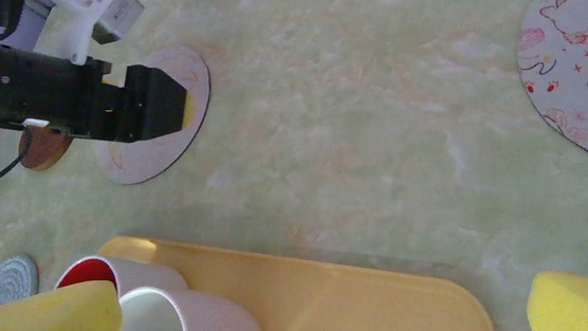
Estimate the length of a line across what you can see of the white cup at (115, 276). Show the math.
Real size ≈ 9.6 cm
Opposite edges: (67, 270), (186, 286)
Size in the image = √((186 - 67)² + (286 - 270)²) = 120 px
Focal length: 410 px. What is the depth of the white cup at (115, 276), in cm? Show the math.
Distance from the camera = focal length · real size / size in the image = 410 · 9.6 / 120 = 32.8 cm
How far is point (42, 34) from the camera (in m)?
0.710
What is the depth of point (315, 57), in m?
0.407
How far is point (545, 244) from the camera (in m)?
0.262
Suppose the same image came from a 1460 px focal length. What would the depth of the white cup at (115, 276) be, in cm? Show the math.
Distance from the camera = focal length · real size / size in the image = 1460 · 9.6 / 120 = 116.8 cm
